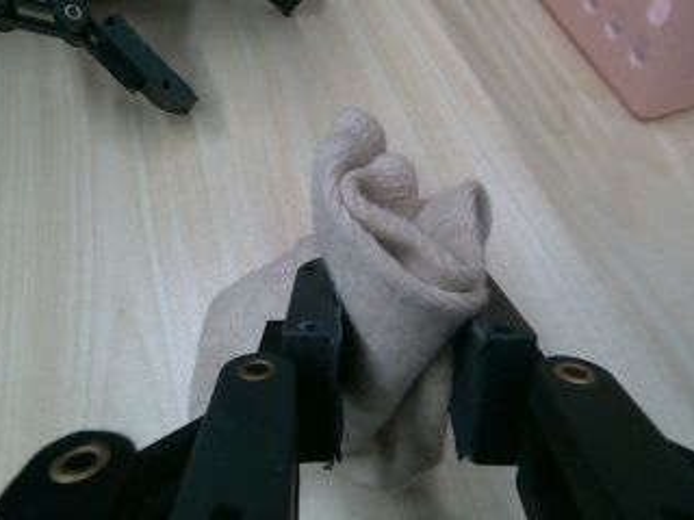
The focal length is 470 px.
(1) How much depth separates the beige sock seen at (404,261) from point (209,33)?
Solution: 143mm
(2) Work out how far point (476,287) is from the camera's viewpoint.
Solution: 82mm
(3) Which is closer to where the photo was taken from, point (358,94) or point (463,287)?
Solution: point (463,287)
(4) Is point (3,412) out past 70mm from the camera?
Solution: yes
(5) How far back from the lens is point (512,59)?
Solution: 189mm
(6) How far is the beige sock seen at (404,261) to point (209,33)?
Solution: 195mm
